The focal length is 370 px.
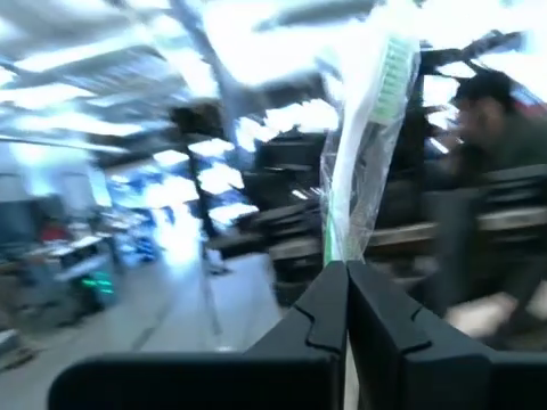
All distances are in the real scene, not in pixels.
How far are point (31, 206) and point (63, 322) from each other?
135.1cm

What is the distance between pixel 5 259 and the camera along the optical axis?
3.91 meters

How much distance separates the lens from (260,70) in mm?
3901

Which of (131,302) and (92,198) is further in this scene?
(92,198)

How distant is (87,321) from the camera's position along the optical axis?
3.98 metres

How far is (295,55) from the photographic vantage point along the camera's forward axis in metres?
3.86

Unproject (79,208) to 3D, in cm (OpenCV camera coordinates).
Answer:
(-233.8, 5.0, 468.8)

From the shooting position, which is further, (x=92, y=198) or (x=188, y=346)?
(x=92, y=198)

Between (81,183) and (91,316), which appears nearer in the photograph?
(91,316)

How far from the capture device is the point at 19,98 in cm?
436.5

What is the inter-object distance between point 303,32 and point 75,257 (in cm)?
353.7

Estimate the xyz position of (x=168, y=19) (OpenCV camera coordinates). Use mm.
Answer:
(-988, -1756, 3602)

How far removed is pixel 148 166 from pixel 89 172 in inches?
28.45

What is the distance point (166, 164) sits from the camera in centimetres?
484.1

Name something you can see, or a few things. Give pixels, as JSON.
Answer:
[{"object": "person", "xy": [511, 137]}, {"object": "green toothbrush", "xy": [354, 123]}]

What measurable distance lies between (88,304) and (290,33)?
143.57 inches

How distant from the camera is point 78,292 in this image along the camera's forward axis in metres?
4.20

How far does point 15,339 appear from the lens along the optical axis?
11.787ft
